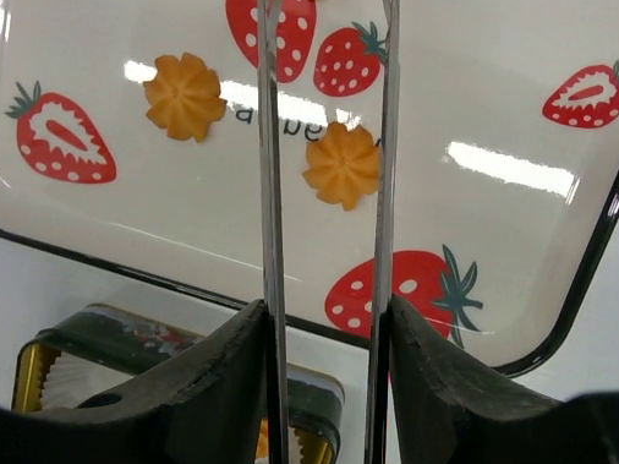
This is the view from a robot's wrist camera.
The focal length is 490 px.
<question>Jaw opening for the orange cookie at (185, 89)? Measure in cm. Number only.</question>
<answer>3.7</answer>
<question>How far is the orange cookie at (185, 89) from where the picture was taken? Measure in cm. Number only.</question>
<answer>25.2</answer>
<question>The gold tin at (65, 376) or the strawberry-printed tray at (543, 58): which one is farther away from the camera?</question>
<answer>gold tin</answer>
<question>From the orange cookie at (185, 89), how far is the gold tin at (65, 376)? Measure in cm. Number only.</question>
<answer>17.7</answer>
